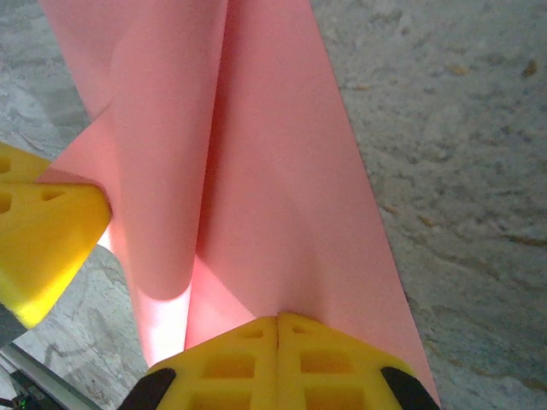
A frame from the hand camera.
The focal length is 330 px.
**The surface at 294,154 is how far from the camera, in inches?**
2.9 inches.

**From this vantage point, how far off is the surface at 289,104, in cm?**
Its depth is about 7.2 centimetres.

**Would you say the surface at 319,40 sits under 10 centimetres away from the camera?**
yes

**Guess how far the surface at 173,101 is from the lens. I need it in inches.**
Estimated at 3.4 inches.

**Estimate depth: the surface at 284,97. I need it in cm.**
I'd say 7.2 centimetres.

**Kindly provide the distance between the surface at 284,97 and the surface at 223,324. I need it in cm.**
approx 7.6 centimetres

